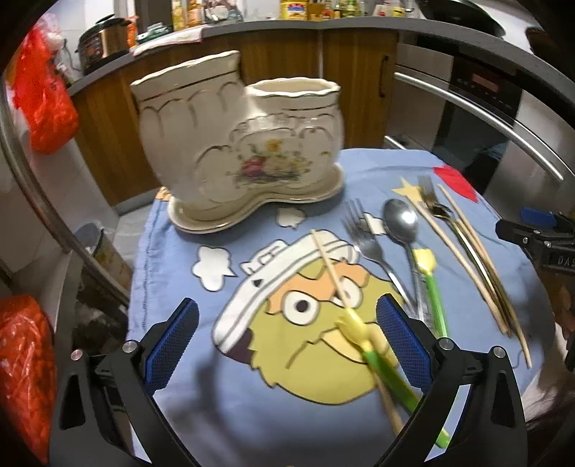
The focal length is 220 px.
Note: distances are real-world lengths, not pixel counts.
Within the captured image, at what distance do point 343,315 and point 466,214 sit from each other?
21.5 cm

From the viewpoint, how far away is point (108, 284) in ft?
1.172

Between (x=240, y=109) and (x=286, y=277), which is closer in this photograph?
(x=240, y=109)

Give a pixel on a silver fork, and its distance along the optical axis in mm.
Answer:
[370, 244], 194 mm

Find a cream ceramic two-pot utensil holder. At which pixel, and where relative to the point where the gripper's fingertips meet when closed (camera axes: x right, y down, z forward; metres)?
[230, 143], offset (-0.040, -0.100, 0.010)

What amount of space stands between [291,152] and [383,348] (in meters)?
0.162

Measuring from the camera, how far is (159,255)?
187mm

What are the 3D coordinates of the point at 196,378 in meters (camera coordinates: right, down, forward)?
(-0.062, 0.096, 0.119)

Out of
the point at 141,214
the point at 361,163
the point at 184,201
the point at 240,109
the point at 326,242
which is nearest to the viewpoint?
the point at 240,109

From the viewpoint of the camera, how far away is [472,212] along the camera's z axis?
216 millimetres

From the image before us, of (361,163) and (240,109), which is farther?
(361,163)

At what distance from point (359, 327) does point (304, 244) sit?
0.289ft

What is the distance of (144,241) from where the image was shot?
0.191 m

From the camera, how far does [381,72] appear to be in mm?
504

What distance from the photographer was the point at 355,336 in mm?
135

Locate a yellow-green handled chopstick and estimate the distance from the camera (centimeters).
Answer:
(345, 298), 15.8 centimeters

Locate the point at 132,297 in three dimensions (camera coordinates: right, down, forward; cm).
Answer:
(-14.0, 5.5, 15.8)

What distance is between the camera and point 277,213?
0.217 m

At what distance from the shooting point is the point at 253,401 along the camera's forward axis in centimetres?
11.2

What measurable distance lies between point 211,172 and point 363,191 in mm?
167

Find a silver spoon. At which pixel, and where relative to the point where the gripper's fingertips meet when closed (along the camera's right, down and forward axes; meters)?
(402, 222), offset (0.111, -0.049, 0.063)
